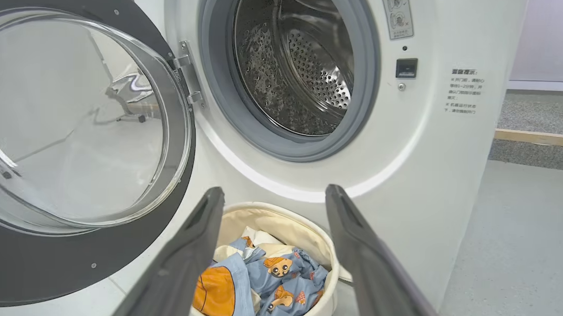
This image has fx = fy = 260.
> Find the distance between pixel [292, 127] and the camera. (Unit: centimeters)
56.1cm
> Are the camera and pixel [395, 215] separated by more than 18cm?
Yes
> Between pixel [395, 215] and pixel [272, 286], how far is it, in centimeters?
21.4cm
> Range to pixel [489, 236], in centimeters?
63.7cm
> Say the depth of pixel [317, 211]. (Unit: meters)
0.494m
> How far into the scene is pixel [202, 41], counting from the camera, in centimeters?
45.8cm
